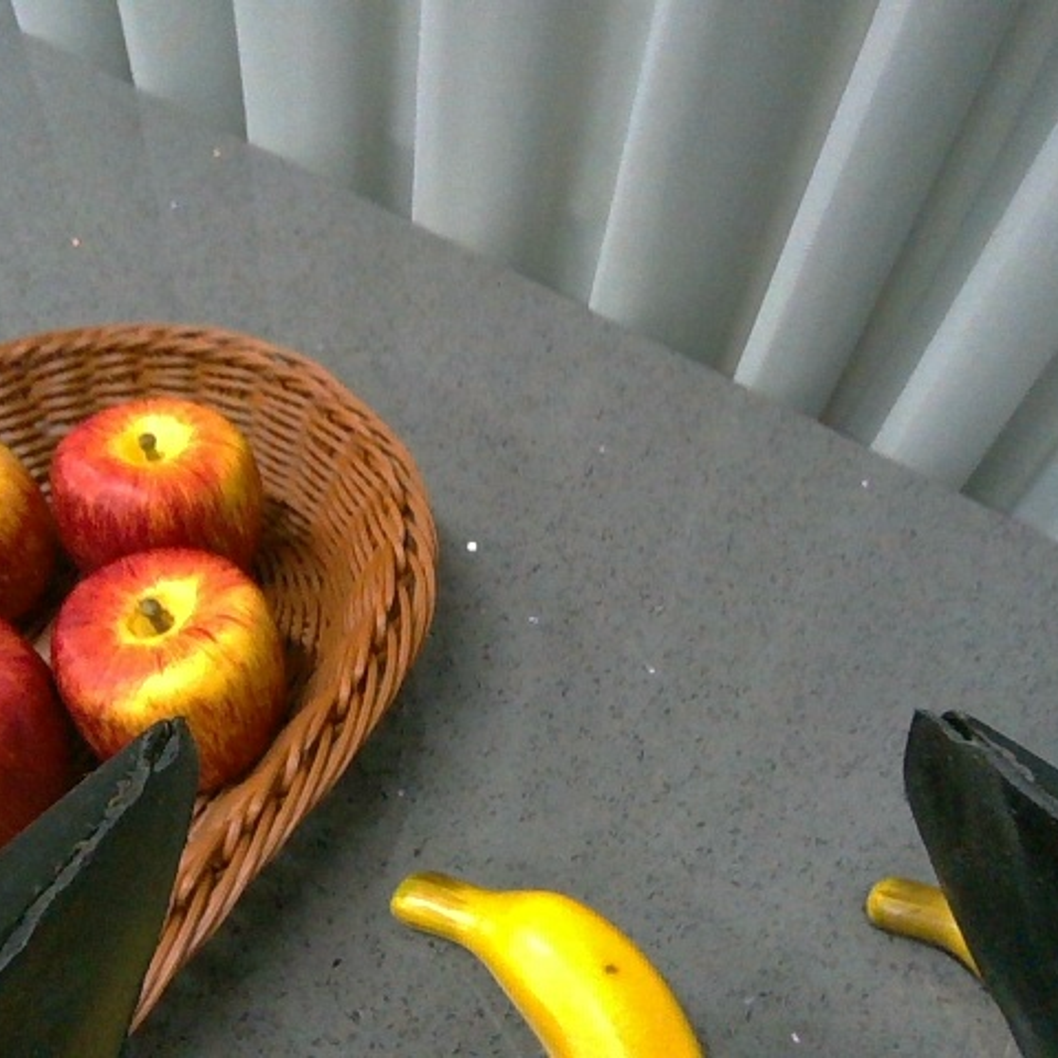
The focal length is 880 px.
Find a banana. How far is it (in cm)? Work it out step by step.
Location: (580, 981)
Opposite edges: (518, 1006), (601, 915)
Size in the image = sqrt((601 - 518)^2 + (1006 - 915)^2) = 123 px
Physical size: about 3.4 cm
Distance = focal length * physical size / size in the image = 880 * 3.4 / 123 = 24.3 cm
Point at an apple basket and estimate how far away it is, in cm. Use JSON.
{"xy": [347, 556], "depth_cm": 32.4}
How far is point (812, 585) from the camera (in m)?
0.39
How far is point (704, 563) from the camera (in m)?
0.40
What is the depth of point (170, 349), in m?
0.36
